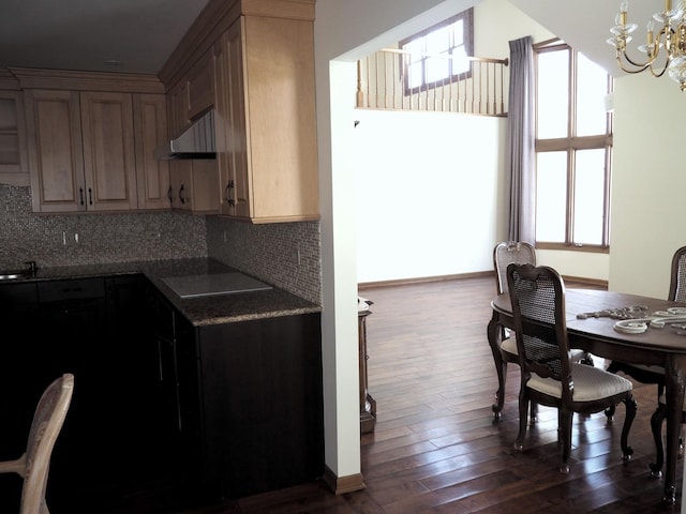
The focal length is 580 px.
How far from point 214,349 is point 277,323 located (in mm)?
316

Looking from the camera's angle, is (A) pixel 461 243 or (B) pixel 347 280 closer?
(B) pixel 347 280

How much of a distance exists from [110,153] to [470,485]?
3.65 metres

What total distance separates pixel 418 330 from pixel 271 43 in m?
3.92

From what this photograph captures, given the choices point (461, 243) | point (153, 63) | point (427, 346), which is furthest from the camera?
point (461, 243)

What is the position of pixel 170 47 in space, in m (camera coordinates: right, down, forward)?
(-1.12, -1.37, 3.82)

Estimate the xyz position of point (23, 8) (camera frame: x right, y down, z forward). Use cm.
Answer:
(-163, -127, 297)

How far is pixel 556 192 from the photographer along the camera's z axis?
30.2 ft

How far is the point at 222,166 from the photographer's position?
3.14 m

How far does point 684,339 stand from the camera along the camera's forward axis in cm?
267

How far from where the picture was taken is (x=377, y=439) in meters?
3.41

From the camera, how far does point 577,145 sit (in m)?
8.71

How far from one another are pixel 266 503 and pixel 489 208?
7.68 meters

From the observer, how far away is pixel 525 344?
3.11 metres

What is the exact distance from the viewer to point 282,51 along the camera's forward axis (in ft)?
9.00

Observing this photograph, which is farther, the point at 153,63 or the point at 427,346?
the point at 427,346

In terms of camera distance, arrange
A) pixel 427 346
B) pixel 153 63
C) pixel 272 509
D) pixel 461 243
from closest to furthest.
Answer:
pixel 272 509 → pixel 153 63 → pixel 427 346 → pixel 461 243

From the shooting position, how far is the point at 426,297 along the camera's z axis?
788 cm

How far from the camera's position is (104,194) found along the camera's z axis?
15.4 feet

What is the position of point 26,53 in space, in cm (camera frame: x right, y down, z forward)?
(-211, -136, 389)

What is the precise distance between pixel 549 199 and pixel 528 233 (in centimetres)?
67

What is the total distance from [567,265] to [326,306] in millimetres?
7049

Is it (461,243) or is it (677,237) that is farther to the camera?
(461,243)
